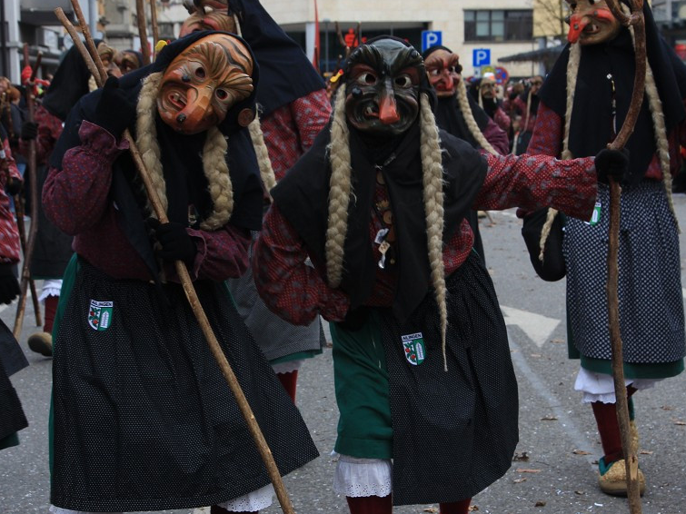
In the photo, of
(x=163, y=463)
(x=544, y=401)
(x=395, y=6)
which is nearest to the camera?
(x=163, y=463)

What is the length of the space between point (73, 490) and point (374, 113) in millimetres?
1399

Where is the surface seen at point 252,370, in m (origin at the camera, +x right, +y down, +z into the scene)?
(-0.27, 0.34, 3.46)

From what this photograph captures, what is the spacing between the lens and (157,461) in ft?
10.7

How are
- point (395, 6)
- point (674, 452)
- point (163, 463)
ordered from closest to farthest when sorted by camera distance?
1. point (163, 463)
2. point (674, 452)
3. point (395, 6)

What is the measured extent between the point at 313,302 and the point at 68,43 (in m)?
34.1

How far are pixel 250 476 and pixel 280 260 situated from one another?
0.65 meters

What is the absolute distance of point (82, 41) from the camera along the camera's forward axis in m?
3.68

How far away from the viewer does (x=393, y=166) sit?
11.6 ft

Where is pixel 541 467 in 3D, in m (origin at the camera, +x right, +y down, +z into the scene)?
(0.90, 0.96, 5.31)

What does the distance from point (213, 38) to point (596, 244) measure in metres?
2.09

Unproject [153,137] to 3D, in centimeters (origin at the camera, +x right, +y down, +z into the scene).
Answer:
(-54, -34, 330)

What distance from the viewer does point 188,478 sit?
10.7 ft

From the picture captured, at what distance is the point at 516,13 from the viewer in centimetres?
6238

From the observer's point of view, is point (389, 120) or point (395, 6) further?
point (395, 6)

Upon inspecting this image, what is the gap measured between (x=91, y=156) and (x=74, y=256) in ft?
1.38

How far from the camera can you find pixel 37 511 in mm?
4780

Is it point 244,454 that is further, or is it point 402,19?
point 402,19

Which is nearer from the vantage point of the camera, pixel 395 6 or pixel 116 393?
pixel 116 393

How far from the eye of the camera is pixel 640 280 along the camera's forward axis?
4795mm

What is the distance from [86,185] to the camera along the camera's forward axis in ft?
10.5

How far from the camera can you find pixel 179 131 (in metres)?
3.32

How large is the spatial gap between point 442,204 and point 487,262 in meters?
8.72
